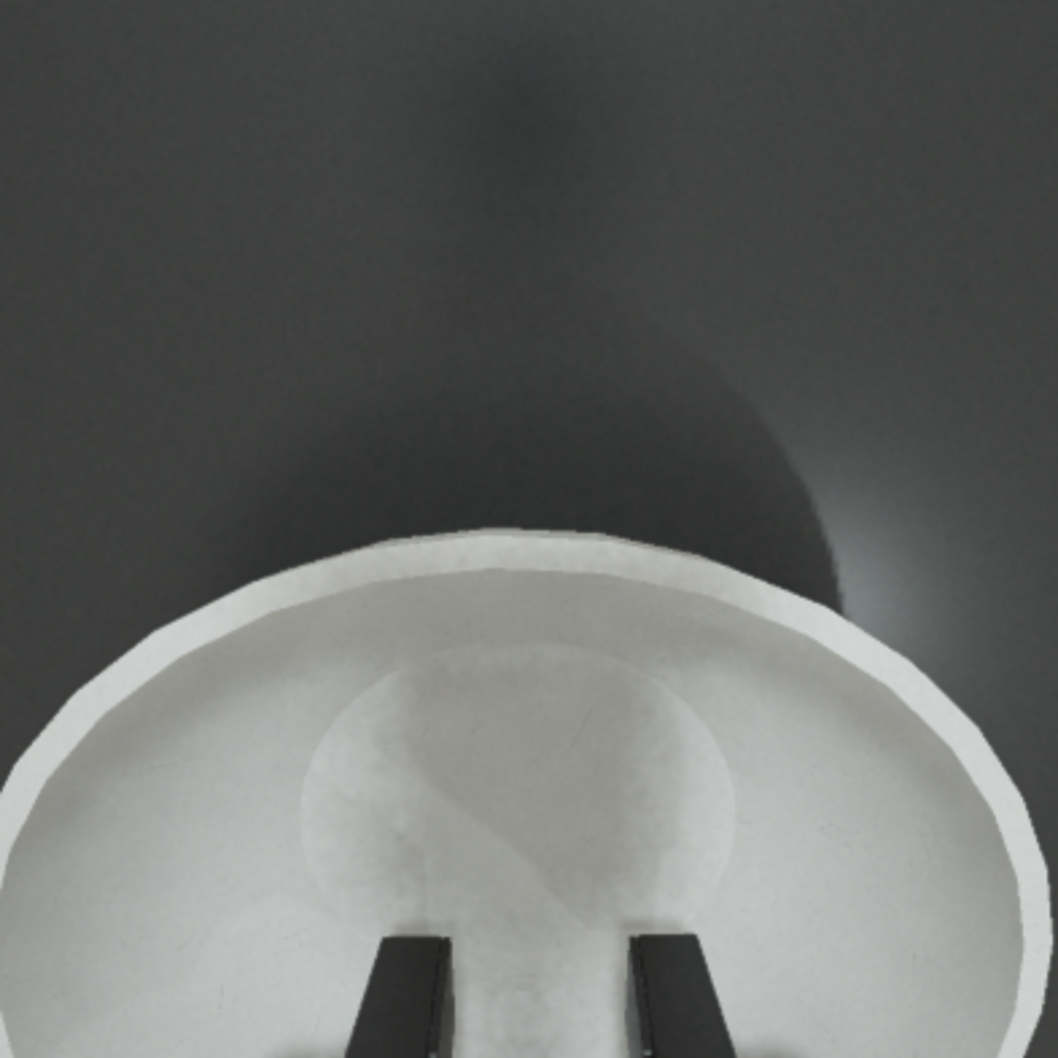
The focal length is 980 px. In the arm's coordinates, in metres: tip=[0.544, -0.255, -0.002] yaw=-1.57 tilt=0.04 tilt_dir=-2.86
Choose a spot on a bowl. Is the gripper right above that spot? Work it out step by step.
Bowl: at (526, 838)
Spot straight below the gripper: (539, 918)
Error right in the image ≈ -0.002 m
Error up in the image ≈ 0.016 m
Image right, in the arm's axes = (cos(yaw), sin(yaw)) = (cos(-1.57), sin(-1.57)) = (0.001, -1.000)
Image up, in the arm's axes = (-sin(yaw), cos(yaw)) = (1.000, 0.001)
Move = error right × image right + error up × image up = -0.002 × (0.001, -1.000) + 0.016 × (1.000, 0.001) = (0.016, 0.002) m
Target = tip + move = (0.544, -0.255) + (0.016, 0.002) = (0.560, -0.253) m
Length of the move = √(0.016² + 0.002²) = 0.016 m
Lined up (within 0.02 m)? 0.016 < 0.02, so yes
